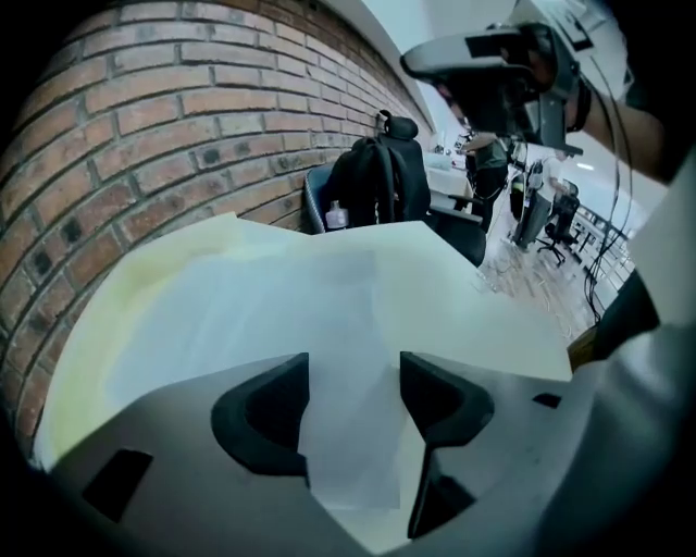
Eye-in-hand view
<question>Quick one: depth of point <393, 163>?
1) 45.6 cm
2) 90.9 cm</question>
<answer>1) 45.6 cm</answer>
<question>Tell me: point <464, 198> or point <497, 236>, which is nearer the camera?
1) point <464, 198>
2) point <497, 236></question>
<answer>1) point <464, 198></answer>
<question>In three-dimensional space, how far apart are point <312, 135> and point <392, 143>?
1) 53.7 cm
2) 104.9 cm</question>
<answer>1) 53.7 cm</answer>
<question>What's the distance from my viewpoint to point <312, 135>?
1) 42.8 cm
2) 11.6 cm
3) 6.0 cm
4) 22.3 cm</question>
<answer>1) 42.8 cm</answer>
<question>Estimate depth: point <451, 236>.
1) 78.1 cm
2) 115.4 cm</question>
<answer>1) 78.1 cm</answer>
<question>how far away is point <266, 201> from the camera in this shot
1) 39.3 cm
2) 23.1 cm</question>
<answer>1) 39.3 cm</answer>
